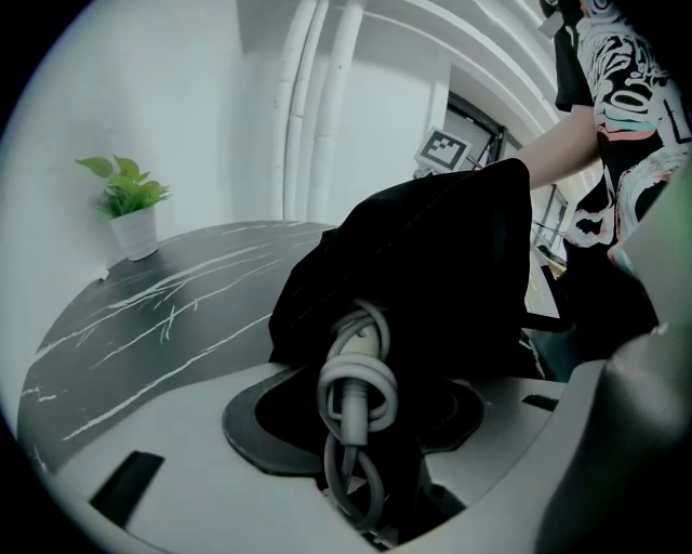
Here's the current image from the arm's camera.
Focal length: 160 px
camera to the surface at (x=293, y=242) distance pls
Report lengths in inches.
13.5 in.
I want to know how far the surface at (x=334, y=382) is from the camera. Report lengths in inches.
3.0 in.
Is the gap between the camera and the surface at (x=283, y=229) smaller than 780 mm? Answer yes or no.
Yes.
